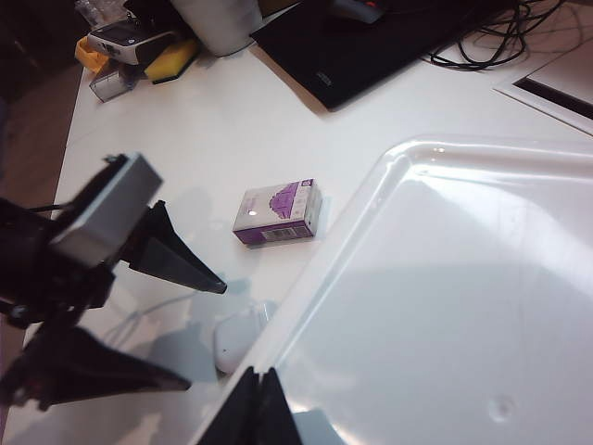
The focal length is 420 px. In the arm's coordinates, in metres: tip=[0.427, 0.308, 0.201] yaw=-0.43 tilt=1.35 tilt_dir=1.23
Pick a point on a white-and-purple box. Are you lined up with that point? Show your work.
White-and-purple box: pixel (281, 212)
Spot straight below the gripper: below the picture
Gap right in the picture ≈ -0.072 m
Gap up in the picture ≈ 0.231 m
Picture right, in the arm's axes = (cos(yaw), sin(yaw)) = (cos(-0.43), sin(-0.43)) = (0.909, -0.417)
Picture up, in the arm's axes = (-sin(yaw), cos(yaw)) = (0.417, 0.909)
Move = gap right × picture right + gap up × picture up = -0.072 × (0.909, -0.417) + 0.231 × (0.417, 0.909) = (0.031, 0.240) m
Goal = tip + move = (0.427, 0.308) + (0.031, 0.240) = (0.458, 0.548) m
Length of the move = √(0.031² + 0.240²) = 0.242 m
Lined up (within 0.02 m)? 0.242 ≥ 0.02, so no
